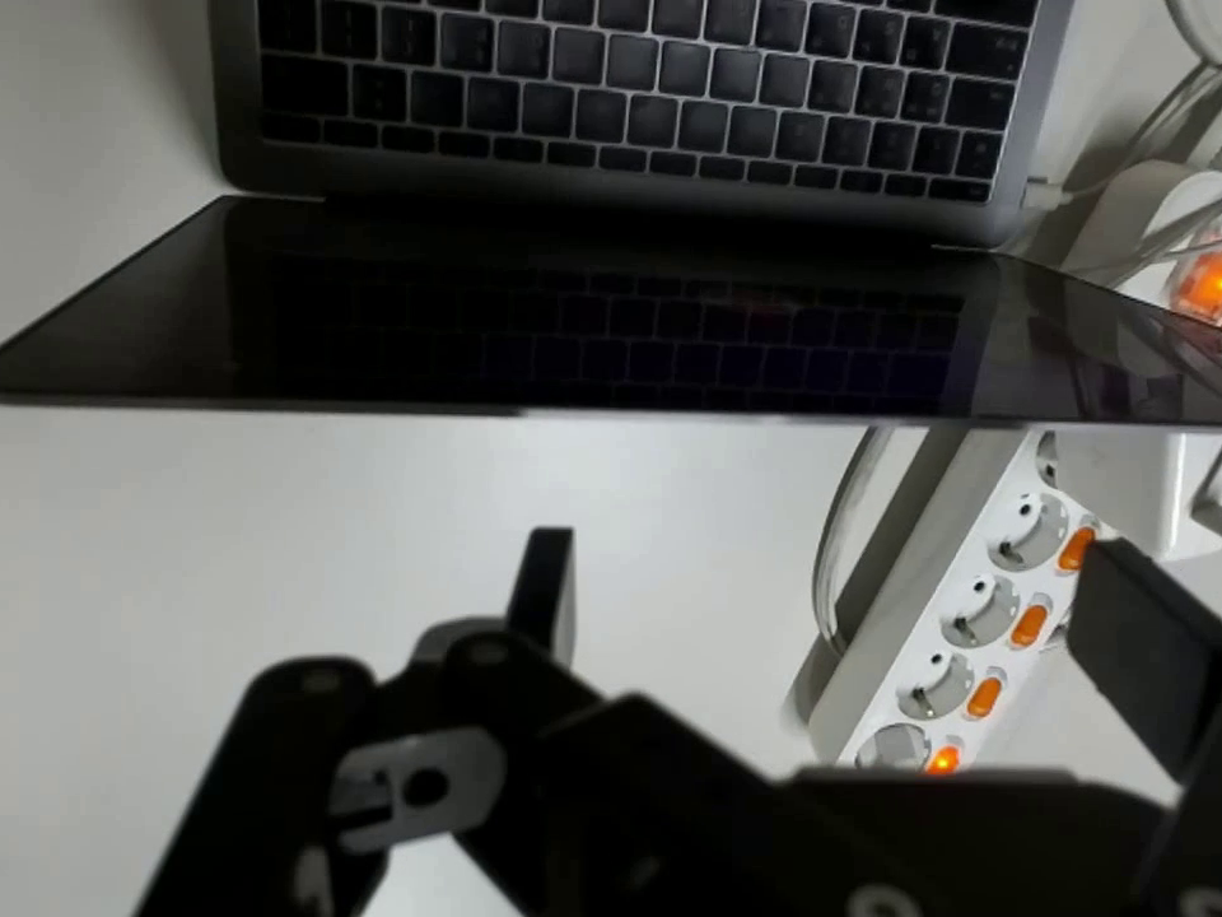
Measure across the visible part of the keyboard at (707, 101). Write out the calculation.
Actual size: about 27.5 cm
Edges: (262, 101), (1013, 101)
Apparent size = 1013 - 262 = 751 px
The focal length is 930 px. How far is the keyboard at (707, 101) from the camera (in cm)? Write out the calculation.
Depth = focal length * actual size / apparent size = 930 * 27.5 / 751 = 34.1 cm
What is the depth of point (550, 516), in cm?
40.8
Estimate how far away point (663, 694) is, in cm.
46.2
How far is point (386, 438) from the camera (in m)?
0.38
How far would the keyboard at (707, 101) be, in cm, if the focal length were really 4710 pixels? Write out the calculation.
Depth = focal length * actual size / apparent size = 4710 * 27.5 / 751 = 172.5 cm
